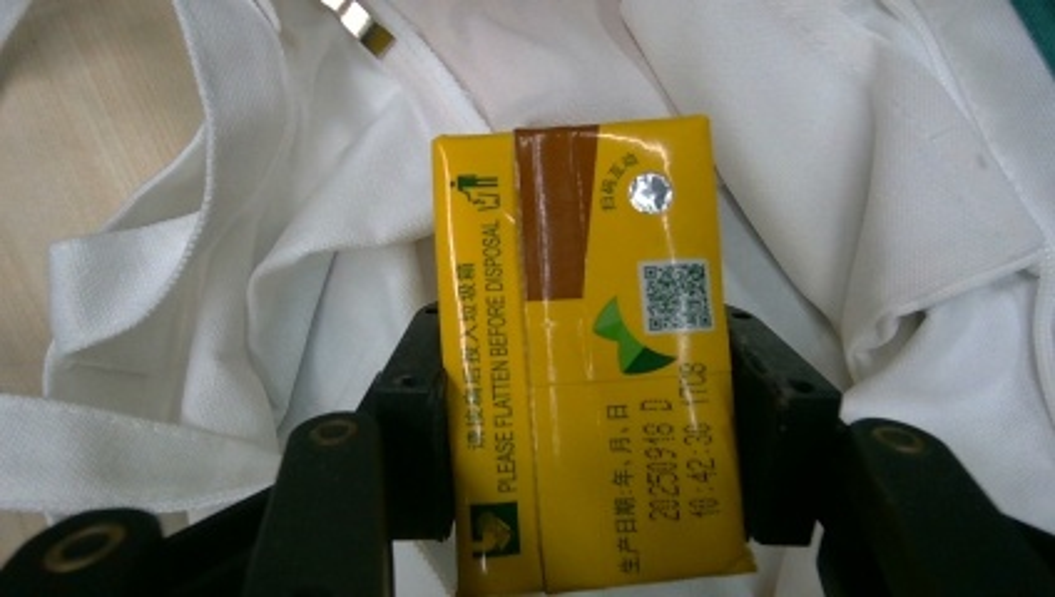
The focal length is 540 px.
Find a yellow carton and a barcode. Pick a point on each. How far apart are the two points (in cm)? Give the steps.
Yellow carton: at (580, 254), depth ≈ 7.1 cm
Barcode: at (675, 279), depth ≈ 7.1 cm
Gap in the image plane ≈ 1.3 cm
Depth gap = 7.1 - 7.1 = 0.0 cm
Distance = sqrt(gap in the image plane^2 + depth gap^2) = sqrt(1.3^2 + 0.0^2) = 1.3 cm
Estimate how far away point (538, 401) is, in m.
0.07
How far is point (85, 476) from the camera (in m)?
0.12
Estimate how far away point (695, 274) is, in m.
0.07
